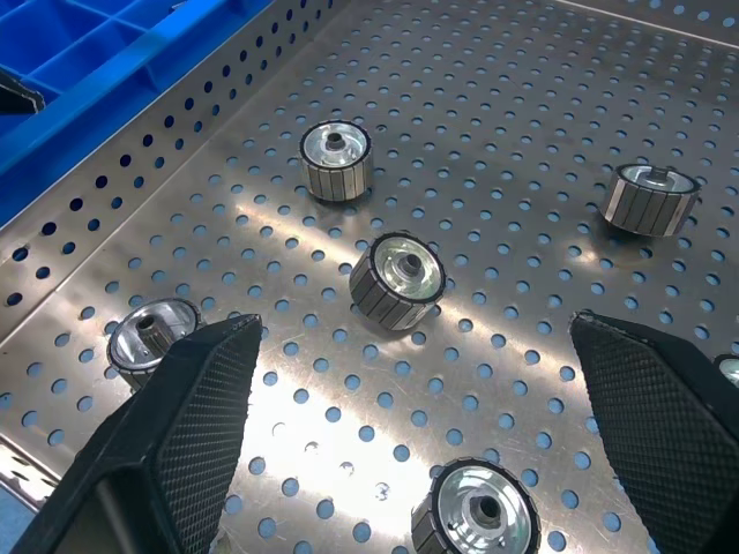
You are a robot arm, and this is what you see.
(1) Is the spot at pixel (346,233) out past 0.1 meters from the camera? Return a boolean.
Solution: True
(2) Please tell me the depth of the spot at pixel (114,425) as seen from the camera. A rough figure will do.
Solution: 0.06 meters.
(3) What distance separates the spot at pixel (200,360) from the camera? A rough figure will do.
Solution: 0.07 meters.
(4) distance camera the spot at pixel (276,484)
A rough figure will do.
Solution: 0.18 meters.
(5) How far is the spot at pixel (411,161) from the spot at pixel (276,484)? A rough figure will do.
Solution: 0.19 meters.
